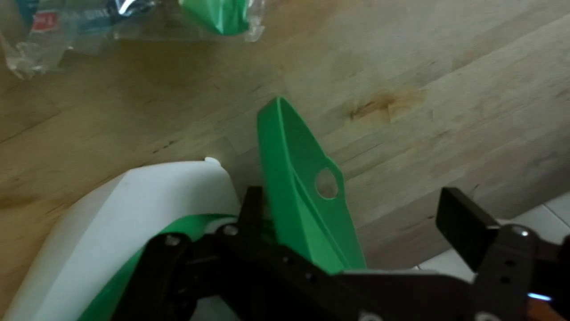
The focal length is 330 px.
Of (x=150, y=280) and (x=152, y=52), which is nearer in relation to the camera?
(x=150, y=280)

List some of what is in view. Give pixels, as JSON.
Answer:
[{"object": "clear-wrapped packet", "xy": [102, 25]}]

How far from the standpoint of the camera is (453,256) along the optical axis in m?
0.55

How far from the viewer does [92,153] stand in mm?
219

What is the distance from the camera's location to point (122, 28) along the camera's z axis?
16.0cm

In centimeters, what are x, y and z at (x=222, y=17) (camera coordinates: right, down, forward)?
(-3.1, -7.0, 15.8)

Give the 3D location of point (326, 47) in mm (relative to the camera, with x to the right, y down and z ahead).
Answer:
(26, -77, 220)

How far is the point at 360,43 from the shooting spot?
226mm

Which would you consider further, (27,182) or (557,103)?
(557,103)

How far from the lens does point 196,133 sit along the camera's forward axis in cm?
23.3

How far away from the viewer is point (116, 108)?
20.3 cm

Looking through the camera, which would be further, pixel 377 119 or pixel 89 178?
pixel 377 119

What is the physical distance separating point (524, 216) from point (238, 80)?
0.57 meters

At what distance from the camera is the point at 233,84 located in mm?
217

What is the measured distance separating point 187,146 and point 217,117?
32 mm

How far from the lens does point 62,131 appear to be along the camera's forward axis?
0.664 feet

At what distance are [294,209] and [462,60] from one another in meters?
0.21
